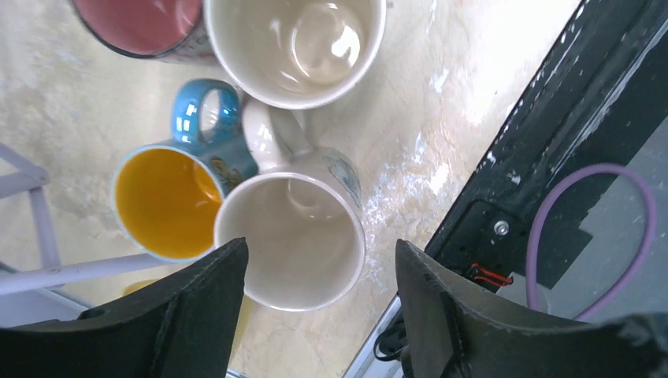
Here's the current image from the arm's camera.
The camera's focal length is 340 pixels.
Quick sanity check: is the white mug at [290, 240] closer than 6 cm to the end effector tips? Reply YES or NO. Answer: NO
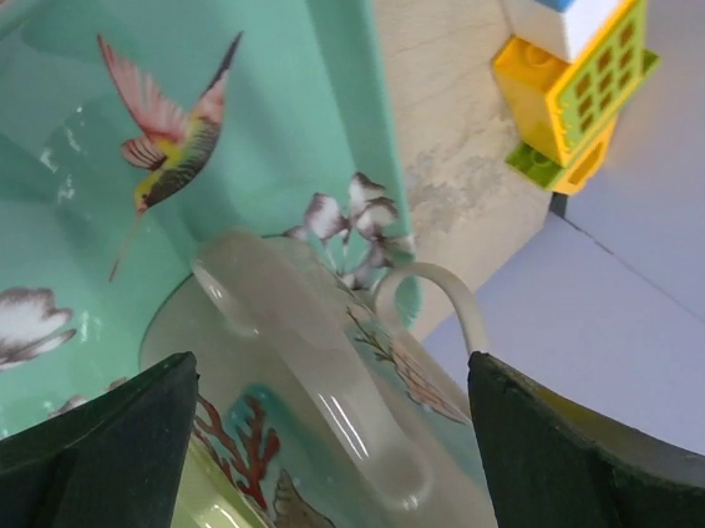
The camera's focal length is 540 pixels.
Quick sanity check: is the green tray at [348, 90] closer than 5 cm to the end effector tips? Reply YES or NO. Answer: NO
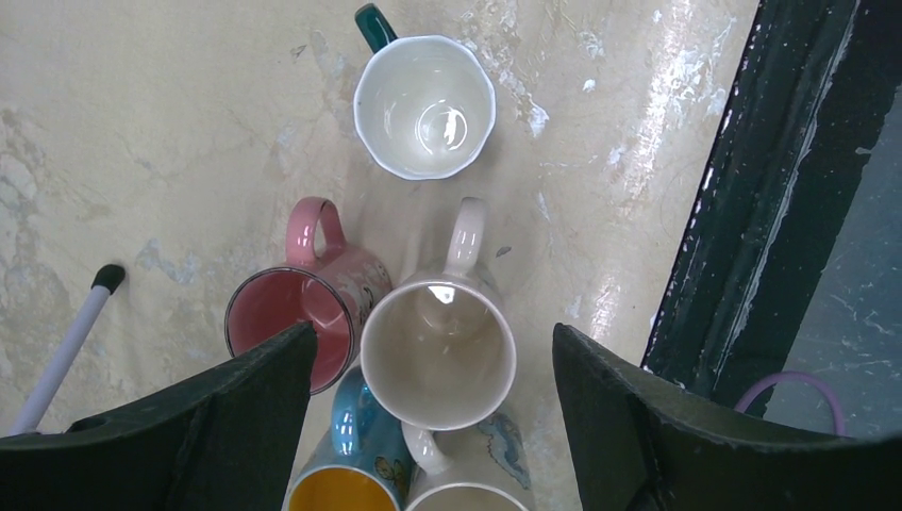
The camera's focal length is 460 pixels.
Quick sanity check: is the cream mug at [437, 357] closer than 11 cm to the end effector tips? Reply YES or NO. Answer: NO
